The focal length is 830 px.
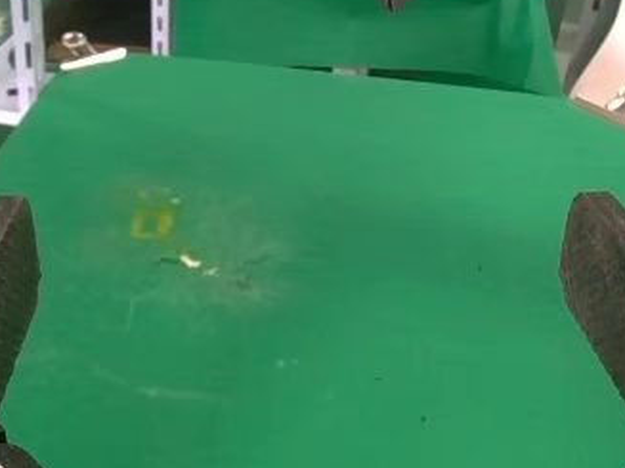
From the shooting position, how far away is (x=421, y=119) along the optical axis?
0.812 meters

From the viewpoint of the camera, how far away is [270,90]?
827 mm

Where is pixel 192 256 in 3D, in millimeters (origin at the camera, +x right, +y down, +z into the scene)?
(-91, 17, 618)

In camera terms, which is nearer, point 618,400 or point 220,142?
point 618,400

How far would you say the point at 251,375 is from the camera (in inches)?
21.12

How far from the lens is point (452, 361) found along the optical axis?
56.8cm

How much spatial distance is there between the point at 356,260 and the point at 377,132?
19.0cm

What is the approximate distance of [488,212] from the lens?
2.308 feet

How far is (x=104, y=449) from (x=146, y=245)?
0.184m

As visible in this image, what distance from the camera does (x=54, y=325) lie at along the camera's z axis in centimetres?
54.7

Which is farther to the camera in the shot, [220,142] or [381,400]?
[220,142]

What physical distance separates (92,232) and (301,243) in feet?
0.526

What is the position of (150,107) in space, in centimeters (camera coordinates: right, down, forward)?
(-15.6, -12.0, 77.7)

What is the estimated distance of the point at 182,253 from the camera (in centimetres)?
62.0

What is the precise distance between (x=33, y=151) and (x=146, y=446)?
0.324m

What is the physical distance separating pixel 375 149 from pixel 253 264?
7.94 inches

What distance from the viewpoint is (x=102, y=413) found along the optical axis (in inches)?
19.62

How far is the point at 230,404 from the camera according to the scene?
518 mm

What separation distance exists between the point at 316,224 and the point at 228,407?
0.197 meters

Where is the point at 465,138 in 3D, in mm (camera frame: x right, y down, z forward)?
(142, -91, 795)
